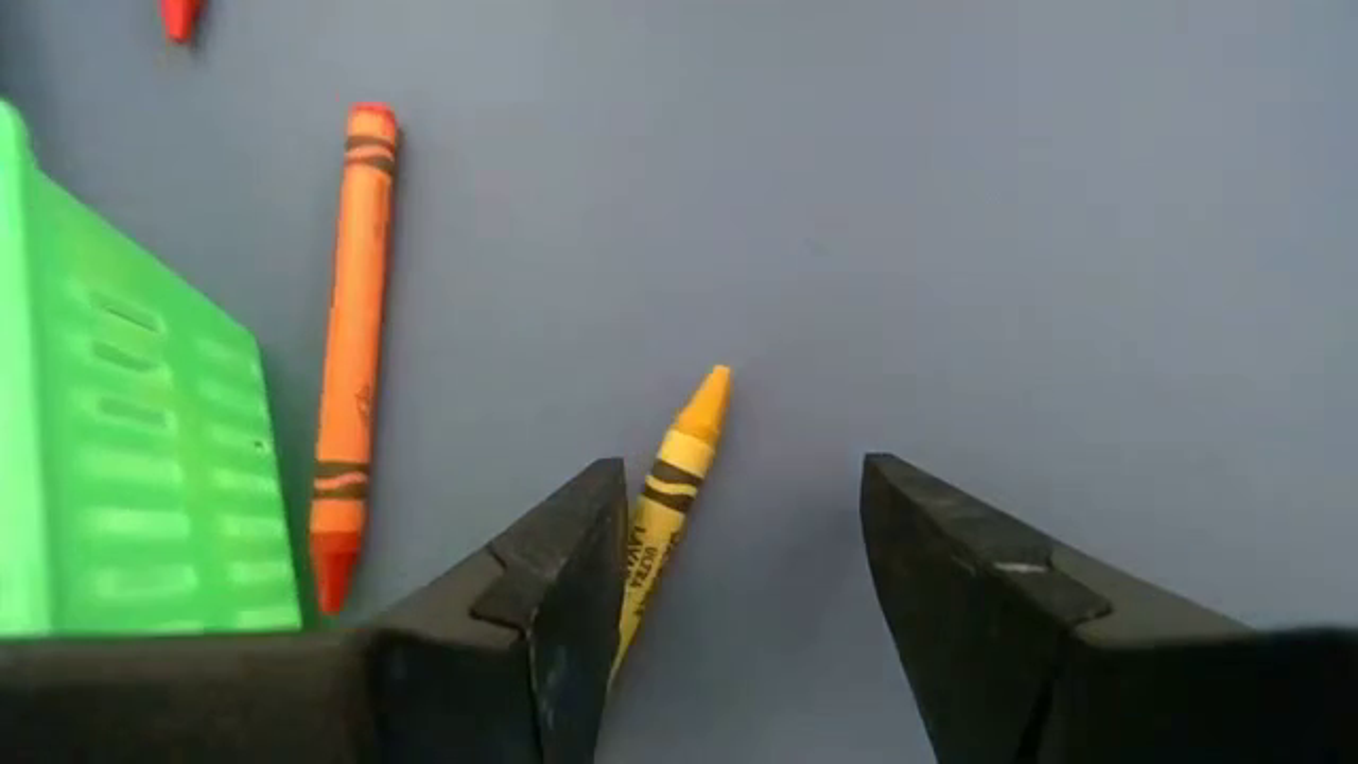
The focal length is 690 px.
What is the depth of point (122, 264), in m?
0.097
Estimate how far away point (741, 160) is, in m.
0.129
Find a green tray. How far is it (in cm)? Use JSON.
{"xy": [128, 444], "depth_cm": 8.7}
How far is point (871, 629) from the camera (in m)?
0.110
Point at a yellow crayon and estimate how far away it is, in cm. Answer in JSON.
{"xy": [677, 478], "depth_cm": 11.5}
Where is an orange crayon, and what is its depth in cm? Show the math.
Pixel: (349, 338)
Endpoints: (330, 614), (375, 103)
Size in pixels = √((375 − 330)² + (614 − 103)²) = 513 px
Real size ≈ 9.3 cm
Depth = focal length × real size / size in pixels = 690 × 9.3 / 513 = 12.5 cm
